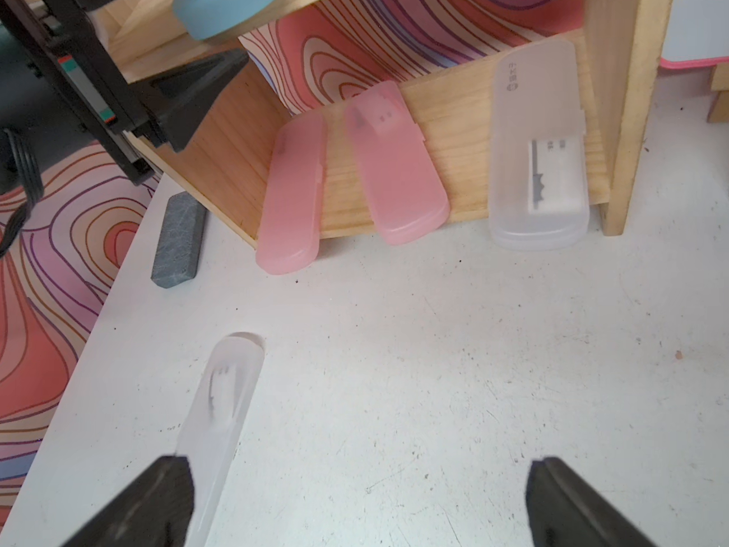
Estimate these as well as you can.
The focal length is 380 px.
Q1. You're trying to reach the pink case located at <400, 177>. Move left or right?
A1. right

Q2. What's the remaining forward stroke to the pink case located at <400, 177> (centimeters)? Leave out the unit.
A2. 32.1

